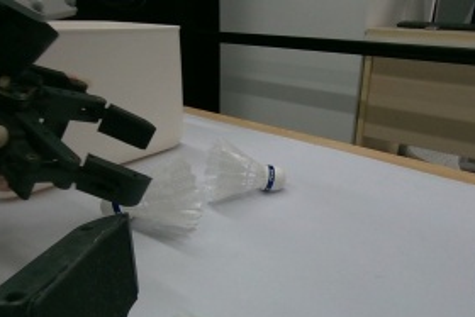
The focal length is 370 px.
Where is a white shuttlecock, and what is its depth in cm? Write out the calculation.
Position in the image: (236, 175)
Edge pixels: (206, 171), (282, 171)
Span in the image = 282 − 206 = 76 px
Real span ≈ 7.8 cm
Depth = focal length × real span ÷ span in the image = 370 × 7.8 ÷ 76 = 38.0 cm
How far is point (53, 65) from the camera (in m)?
0.330
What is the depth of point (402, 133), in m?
1.494
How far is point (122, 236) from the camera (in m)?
0.083
